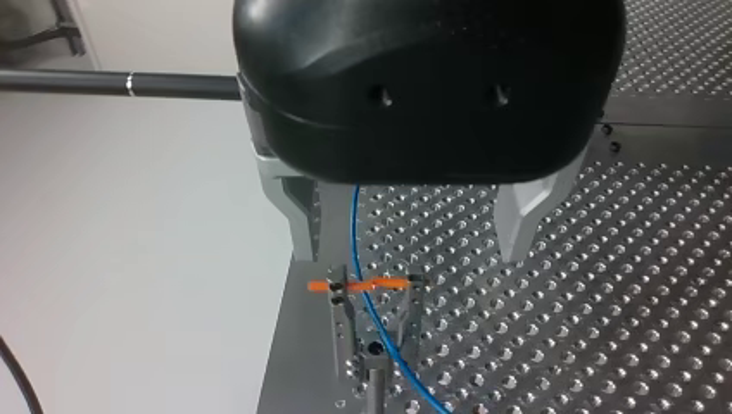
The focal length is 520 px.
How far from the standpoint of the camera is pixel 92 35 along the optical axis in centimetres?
187.8

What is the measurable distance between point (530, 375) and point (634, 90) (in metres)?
0.401

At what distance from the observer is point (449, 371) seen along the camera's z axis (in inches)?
13.03

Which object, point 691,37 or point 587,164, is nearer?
point 587,164

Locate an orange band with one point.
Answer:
(391, 282)

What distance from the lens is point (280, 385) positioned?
1.063 ft

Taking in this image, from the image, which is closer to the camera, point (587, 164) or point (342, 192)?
point (342, 192)

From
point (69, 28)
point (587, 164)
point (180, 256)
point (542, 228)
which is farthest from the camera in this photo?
point (69, 28)

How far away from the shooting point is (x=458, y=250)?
406mm

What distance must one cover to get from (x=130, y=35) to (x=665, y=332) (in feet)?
6.476

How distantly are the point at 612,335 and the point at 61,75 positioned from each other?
67.4 cm

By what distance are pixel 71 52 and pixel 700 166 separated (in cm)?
225.3

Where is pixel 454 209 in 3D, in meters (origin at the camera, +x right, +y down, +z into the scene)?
(0.070, -0.012, 0.441)

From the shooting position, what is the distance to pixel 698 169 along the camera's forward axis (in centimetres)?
48.1

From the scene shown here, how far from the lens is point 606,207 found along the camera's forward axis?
0.442 m

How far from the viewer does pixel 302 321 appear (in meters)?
0.358

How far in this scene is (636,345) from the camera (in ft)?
1.141

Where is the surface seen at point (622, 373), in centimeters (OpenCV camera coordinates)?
(15.8, 9.5, 33.3)
